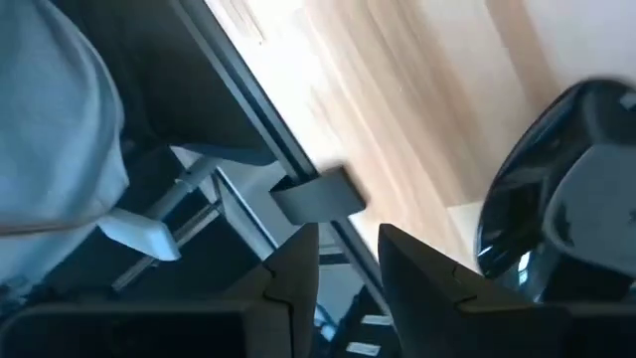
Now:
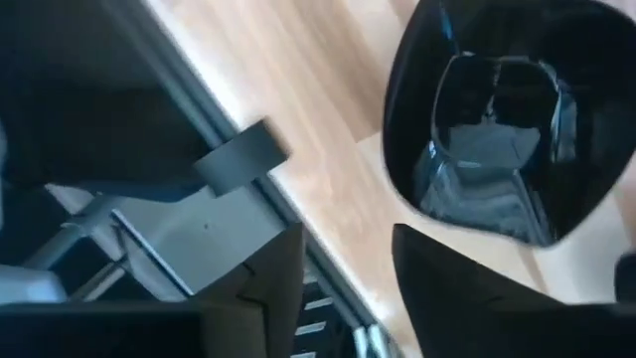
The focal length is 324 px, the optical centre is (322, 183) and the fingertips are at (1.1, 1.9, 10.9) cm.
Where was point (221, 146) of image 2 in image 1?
[300, 185]
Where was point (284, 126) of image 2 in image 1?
[364, 174]
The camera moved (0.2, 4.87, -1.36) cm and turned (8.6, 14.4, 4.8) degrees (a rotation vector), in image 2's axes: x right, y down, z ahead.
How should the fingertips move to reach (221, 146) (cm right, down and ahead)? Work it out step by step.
Match in image 1: (300, 185)
Lens distortion: small
Corrected for the turn = (300, 185) rotated by (-8.6, -14.4, -4.8) degrees = (216, 241)
Disparity in y = 241 - 146 = 95 px
Pixels from centre = 241 - 183 = 58 px
Depth = (focal length * move down - pixels from centre * move ahead) / disparity = (324 * 4.87 - 58 * (-1.36)) / 95 = (1577.88 - (-78.88)) / 95 = 1656.76 / 95 = 17.4 cm
Right of the camera = (x - centre x) * depth / focal length = (221 - 322) * 17.4 / 324 = -5.4 cm
Down from the camera = (y - centre y) * depth / focal length = (146 - 183) * 17.4 / 324 = -2.0 cm
From the fingertips = (right, down, depth) - fingertips = (-5.4, -2.0, 17.4) - (1.1, 1.9, 10.9) = (-6.5, -3.9, 6.5) cm
Would the fingertips close on that exact spot? no
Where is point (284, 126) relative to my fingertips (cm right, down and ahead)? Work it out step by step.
Match in image 1: (364, 174)
Lens distortion: small
Corrected for the turn = (364, 174) rotated by (-8.6, -14.4, -4.8) degrees = (283, 223)
Disparity in y = 223 - 126 = 97 px
Pixels from centre = 223 - 183 = 40 px
Depth = (focal length * move down - pixels from centre * move ahead) / disparity = (324 * 4.87 - 40 * (-1.36)) / 97 = (1577.88 - (-54.4)) / 97 = 1632.28 / 97 = 16.8 cm
Right of the camera = (x - centre x) * depth / focal length = (284 - 322) * 16.8 / 324 = -2.0 cm
Down from the camera = (y - centre y) * depth / focal length = (126 - 183) * 16.8 / 324 = -3.0 cm
From the fingertips = (right, down, depth) - fingertips = (-2.0, -3.0, 16.8) - (1.1, 1.9, 10.9) = (-3.1, -4.9, 5.9) cm
Would the fingertips close on that exact spot? no
